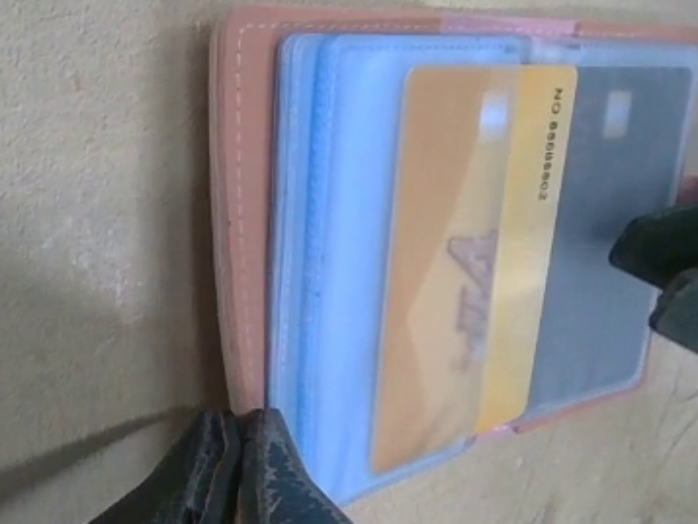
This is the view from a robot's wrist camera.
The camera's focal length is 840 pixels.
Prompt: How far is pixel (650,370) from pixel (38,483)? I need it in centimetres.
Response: 20.6 cm

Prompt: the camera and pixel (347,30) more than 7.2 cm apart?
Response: Yes

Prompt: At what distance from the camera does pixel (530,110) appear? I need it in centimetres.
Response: 17.8 cm

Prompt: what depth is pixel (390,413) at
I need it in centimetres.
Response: 17.4 cm

